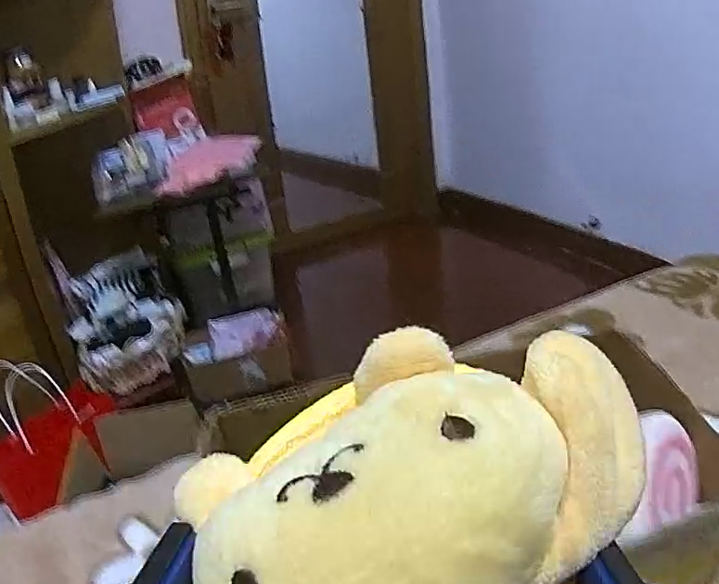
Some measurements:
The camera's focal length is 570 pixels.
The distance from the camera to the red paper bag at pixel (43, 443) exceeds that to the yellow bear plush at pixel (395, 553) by 65 centimetres.
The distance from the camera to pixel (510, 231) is 206 centimetres.
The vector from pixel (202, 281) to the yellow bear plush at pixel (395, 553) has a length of 150 centimetres.
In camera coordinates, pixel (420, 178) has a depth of 228 centimetres.
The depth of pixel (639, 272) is 161 centimetres.
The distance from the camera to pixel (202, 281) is 152 centimetres.
